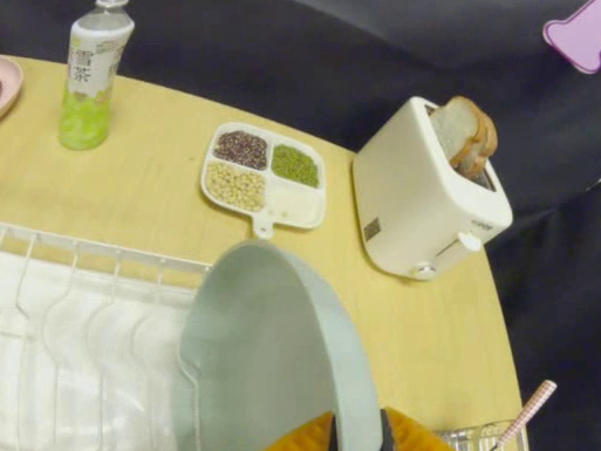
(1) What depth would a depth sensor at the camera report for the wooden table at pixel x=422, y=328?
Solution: roughly 48.8 centimetres
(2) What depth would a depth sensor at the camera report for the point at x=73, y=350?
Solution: roughly 27.4 centimetres
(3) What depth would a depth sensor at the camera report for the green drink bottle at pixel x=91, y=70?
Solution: roughly 31.3 centimetres
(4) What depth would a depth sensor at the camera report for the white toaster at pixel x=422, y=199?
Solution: roughly 41.5 centimetres
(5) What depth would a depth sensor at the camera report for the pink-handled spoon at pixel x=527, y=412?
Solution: roughly 25.4 centimetres
